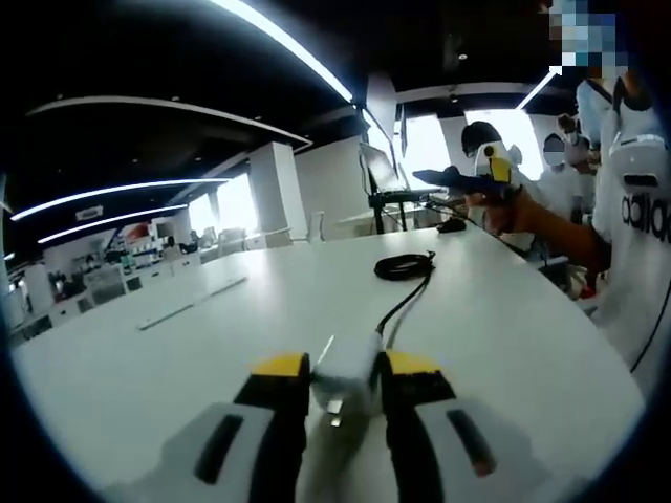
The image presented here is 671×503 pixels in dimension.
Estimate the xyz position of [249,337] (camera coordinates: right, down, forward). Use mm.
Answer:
(-102, 98, 220)

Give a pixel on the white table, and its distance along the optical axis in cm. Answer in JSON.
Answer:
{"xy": [210, 346], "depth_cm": 20.4}

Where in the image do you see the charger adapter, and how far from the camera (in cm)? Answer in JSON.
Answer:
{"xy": [346, 365], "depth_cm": 9.7}

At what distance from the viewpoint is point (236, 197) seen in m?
5.586

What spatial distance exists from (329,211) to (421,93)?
3.478 metres

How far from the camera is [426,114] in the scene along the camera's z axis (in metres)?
3.991

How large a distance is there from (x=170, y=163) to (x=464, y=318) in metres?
5.320

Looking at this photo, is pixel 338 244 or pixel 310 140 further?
pixel 310 140

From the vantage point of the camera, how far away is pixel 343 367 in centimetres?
9.6

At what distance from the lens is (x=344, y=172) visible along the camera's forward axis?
200.24 inches

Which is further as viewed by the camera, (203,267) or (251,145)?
(251,145)

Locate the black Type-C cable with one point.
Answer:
(403, 300)

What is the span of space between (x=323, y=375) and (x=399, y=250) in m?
0.428

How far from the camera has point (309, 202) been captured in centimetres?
557.7

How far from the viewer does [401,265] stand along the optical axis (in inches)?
14.02

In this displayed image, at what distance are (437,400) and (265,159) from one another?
481.1 cm

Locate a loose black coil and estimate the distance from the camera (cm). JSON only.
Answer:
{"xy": [405, 266], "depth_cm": 34.5}

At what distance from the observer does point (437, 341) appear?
157 mm

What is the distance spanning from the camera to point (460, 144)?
12.970 ft

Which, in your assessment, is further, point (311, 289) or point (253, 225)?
point (253, 225)

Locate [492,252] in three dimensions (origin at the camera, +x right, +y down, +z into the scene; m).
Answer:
(0.279, 0.003, 0.336)
